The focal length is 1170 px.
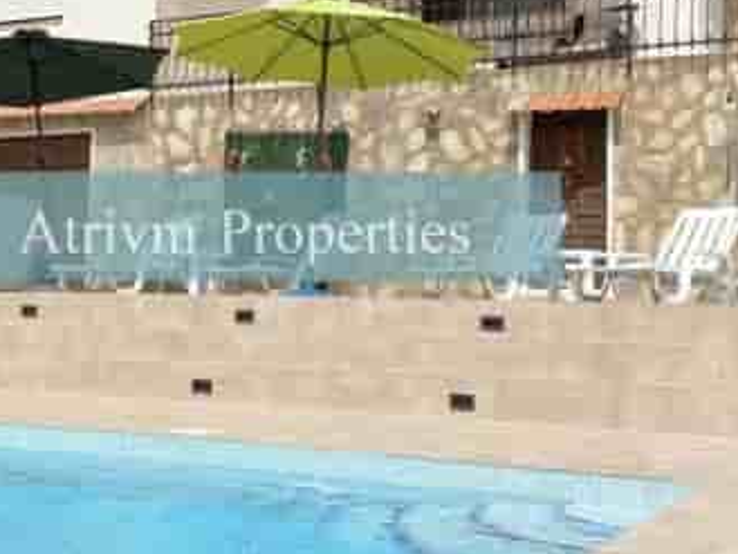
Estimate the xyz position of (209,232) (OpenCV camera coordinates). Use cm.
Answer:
(-165, -46, 1200)

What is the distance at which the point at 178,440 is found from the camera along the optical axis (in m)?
6.94

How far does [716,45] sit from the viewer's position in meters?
12.6

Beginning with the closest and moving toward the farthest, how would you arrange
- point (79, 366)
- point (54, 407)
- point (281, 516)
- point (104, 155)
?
point (281, 516) < point (54, 407) < point (79, 366) < point (104, 155)

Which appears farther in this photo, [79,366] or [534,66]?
[534,66]

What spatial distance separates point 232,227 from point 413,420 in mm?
4162

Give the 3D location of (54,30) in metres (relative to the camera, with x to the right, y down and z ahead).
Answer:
(-4.51, -3.55, 16.43)

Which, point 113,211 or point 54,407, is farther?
point 113,211

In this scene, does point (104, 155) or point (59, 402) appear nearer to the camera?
point (59, 402)

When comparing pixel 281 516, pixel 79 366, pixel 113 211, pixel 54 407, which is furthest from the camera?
pixel 113 211

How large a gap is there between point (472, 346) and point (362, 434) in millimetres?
2111

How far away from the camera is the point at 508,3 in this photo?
51.6ft

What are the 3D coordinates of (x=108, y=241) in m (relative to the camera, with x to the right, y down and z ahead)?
(-2.84, -0.39, 12.58)

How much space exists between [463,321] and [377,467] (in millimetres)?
3230

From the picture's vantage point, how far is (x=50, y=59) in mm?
11700

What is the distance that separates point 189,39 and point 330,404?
3.82 m

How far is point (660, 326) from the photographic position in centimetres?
890

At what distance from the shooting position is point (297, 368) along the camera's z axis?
375 inches

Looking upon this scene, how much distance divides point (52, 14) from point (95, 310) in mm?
7275

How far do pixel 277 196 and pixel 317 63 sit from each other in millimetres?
1609

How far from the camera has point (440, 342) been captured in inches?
368

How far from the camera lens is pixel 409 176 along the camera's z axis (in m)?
13.3

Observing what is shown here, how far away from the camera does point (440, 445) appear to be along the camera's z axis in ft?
22.1
